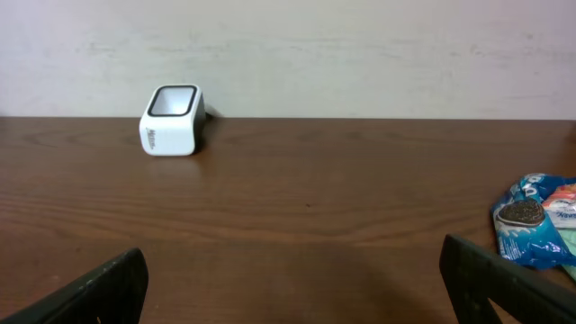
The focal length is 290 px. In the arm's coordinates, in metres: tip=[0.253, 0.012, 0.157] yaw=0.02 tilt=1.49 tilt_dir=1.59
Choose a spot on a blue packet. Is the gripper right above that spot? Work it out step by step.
Blue packet: pixel (533, 247)
Going straight down, the gripper lands: below the image
Gap right in the image ~ 0.236 m
Gap up in the image ~ 0.138 m
Image right, in the arm's axes = (cos(yaw), sin(yaw)) = (cos(0.02), sin(0.02)) = (1.000, 0.020)
Image up, in the arm's axes = (-sin(yaw), cos(yaw)) = (-0.020, 1.000)
Move = gap right * image right + gap up * image up = 0.236 * (1.000, 0.020) + 0.138 * (-0.020, 1.000) = (0.233, 0.143) m
New position = tip + move = (0.253, 0.012) + (0.233, 0.143) = (0.486, 0.155) m
Length of the move = sqrt(0.233**2 + 0.143**2) = 0.273 m
Lined up (within 0.02 m)? 0.273 >= 0.02, so no
